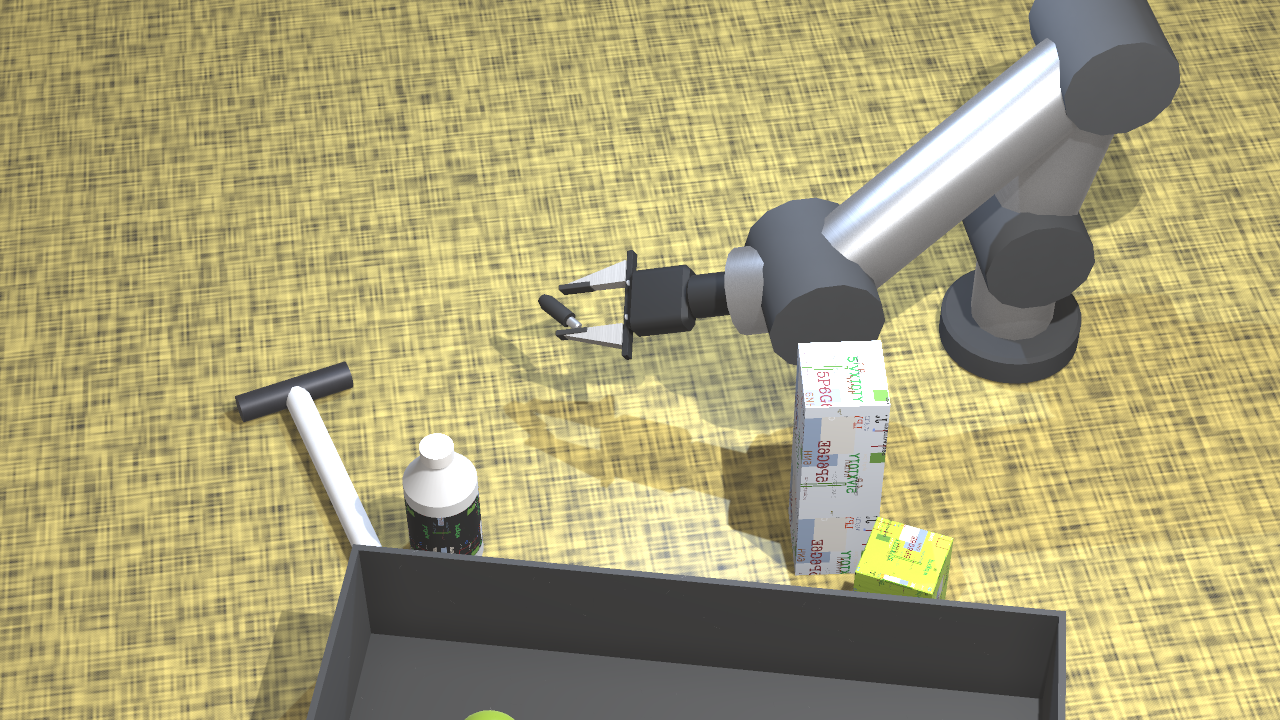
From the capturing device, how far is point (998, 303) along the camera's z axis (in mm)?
2280

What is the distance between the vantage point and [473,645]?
2104mm

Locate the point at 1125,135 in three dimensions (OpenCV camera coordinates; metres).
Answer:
(0.519, -0.240, 2.562)

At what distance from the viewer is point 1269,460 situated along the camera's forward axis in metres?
2.25

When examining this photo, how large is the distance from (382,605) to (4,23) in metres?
0.99

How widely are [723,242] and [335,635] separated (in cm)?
68.5

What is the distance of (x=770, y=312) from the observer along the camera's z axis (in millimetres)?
2094

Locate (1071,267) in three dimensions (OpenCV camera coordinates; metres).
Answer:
(0.400, -0.086, 2.222)

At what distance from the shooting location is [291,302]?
240.1 centimetres

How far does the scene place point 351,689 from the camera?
6.724 ft

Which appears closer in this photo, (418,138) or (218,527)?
(218,527)

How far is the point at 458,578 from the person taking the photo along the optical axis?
2.04 metres

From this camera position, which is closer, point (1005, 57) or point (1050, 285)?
point (1050, 285)

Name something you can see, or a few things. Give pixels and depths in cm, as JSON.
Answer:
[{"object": "plug", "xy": [558, 311], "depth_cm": 222.4}, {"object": "hammer", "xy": [316, 438], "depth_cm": 224.2}]

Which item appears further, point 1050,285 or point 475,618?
point 1050,285

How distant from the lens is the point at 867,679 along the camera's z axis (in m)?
2.07

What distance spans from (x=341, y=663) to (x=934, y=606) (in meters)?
0.50

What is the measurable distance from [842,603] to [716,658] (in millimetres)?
140
